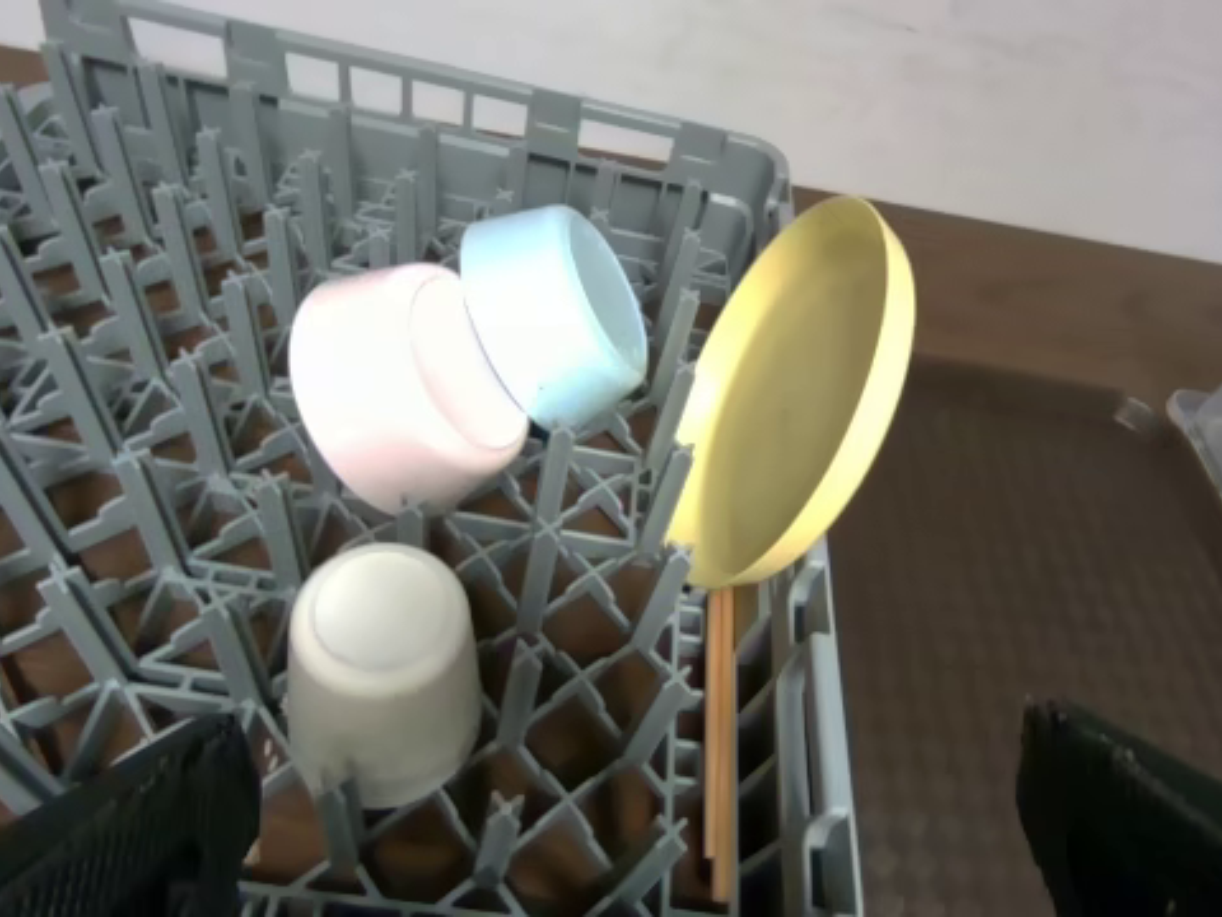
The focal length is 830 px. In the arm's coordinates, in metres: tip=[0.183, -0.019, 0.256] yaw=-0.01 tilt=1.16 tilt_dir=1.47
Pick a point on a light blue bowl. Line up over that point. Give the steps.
Light blue bowl: pixel (553, 306)
Spot straight below the gripper: below the image
Offset right in the image: about -0.002 m
Offset up in the image: about 0.255 m
Image right, in the arm's axes = (cos(yaw), sin(yaw)) = (cos(-0.01), sin(-0.01)) = (1.000, -0.010)
Image up, in the arm's axes = (-sin(yaw), cos(yaw)) = (0.010, 1.000)
Move = offset right * image right + offset up * image up = -0.002 * (1.000, -0.010) + 0.255 * (0.010, 1.000) = (0.001, 0.255) m
Goal = tip + move = (0.183, -0.019) + (0.001, 0.255) = (0.184, 0.236) m
Distance to move = sqrt(0.001^2 + 0.255^2) = 0.255 m
Lined up before moving (within 0.02 m)? 0.255 >= 0.02, so no
